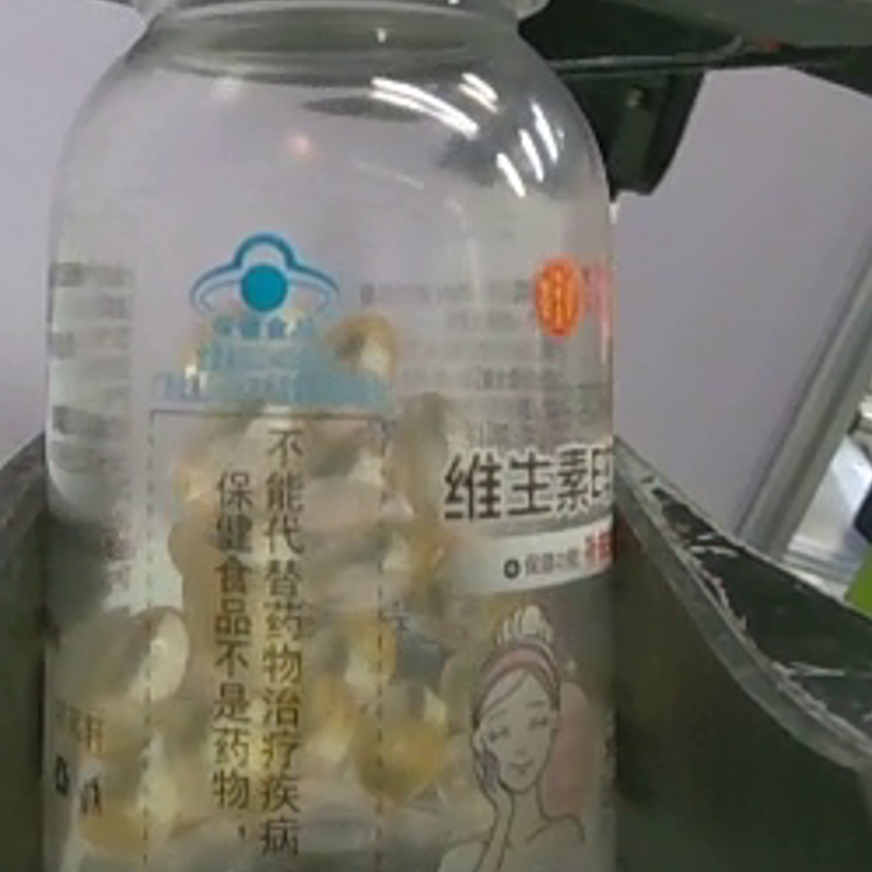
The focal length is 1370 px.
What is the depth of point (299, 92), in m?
0.11
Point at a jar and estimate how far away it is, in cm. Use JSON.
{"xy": [327, 425], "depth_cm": 10.8}
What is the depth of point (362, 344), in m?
0.11
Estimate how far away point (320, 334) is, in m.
0.11
